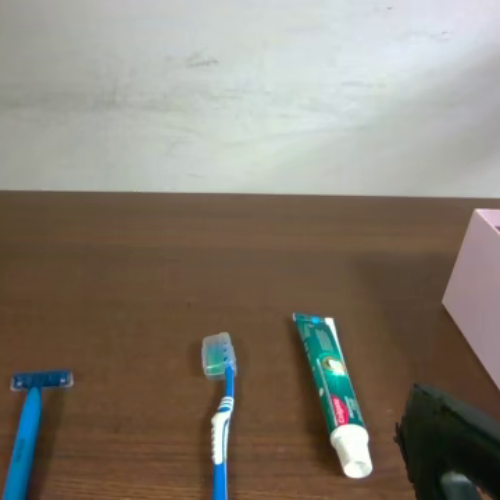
Which edge should a side-to-side scan start from, left or right, if the blue razor at (34, 381) is meant to come after the toothpaste tube at (347, 435)? Answer: right
If the camera image were accidentally flipped horizontally once, which side of the gripper would the blue razor at (34, 381) be on, right or left? Answer: right
If the toothbrush at (218, 353) were pushed straight toward the toothpaste tube at (347, 435), which way would it move from the camera's view, left or right? Answer: right
